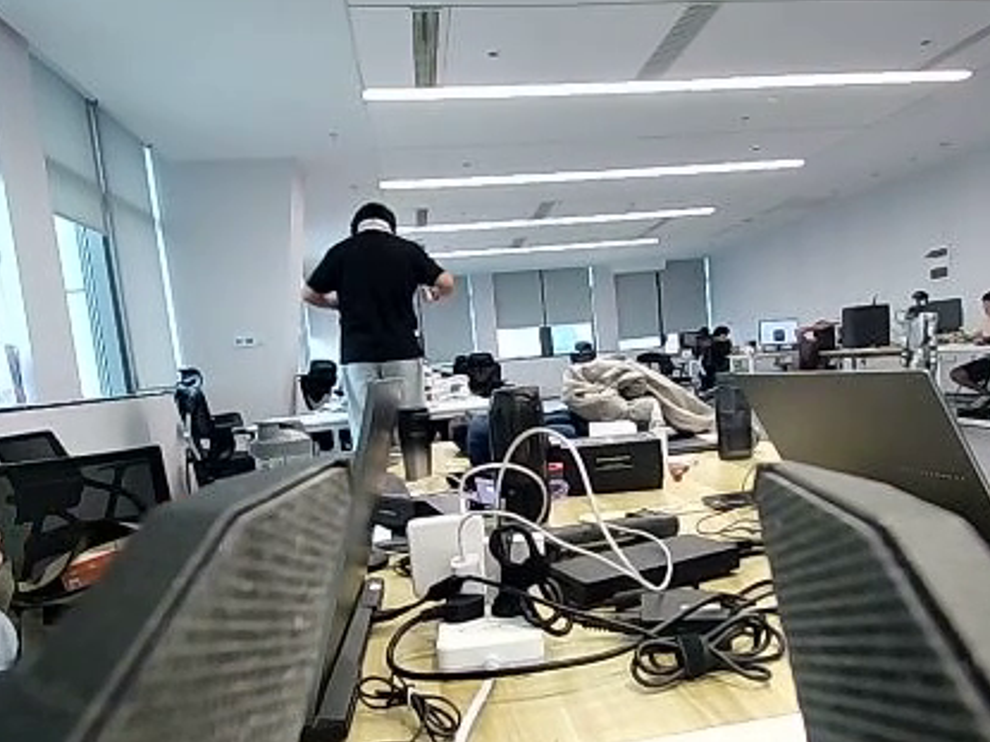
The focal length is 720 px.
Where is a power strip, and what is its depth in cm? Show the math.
Position in the image: (492, 642)
Endpoints: (436, 647), (543, 639)
Apparent size = √((543 − 436)² + (647 − 639)²) = 107 px
Real size ≈ 9.1 cm
Depth = focal length × real size ÷ apparent size = 720 × 9.1 ÷ 107 = 61.2 cm
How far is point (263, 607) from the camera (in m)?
0.076
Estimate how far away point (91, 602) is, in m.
0.063
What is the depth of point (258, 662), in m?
0.076
